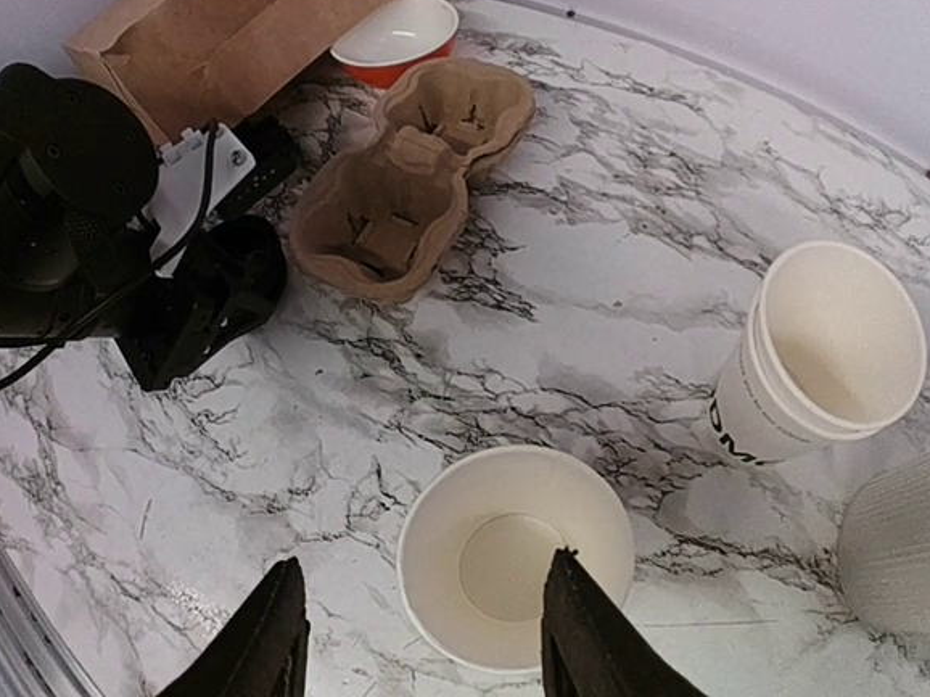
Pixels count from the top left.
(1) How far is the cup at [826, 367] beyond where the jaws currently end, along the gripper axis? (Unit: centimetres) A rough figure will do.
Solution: 14 centimetres forward.
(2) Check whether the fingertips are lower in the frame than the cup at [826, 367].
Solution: Yes.
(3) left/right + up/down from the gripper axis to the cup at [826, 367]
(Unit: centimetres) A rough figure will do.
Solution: The gripper should go 21 centimetres right and 4 centimetres down.
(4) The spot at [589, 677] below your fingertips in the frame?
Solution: Yes.
